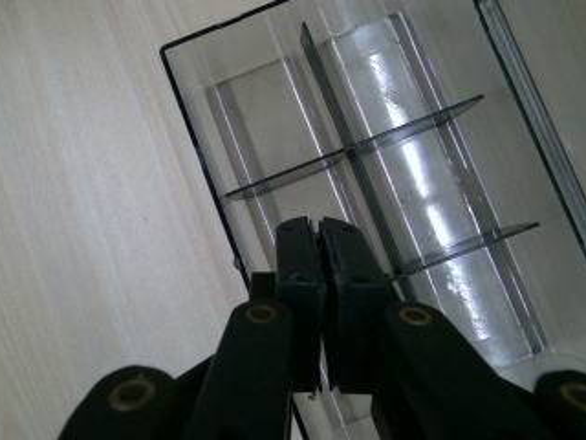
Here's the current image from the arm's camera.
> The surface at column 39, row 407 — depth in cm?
19.2 centimeters.
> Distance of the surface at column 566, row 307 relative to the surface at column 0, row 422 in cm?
28.2 centimeters.
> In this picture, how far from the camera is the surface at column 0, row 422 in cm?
19.2 centimeters.
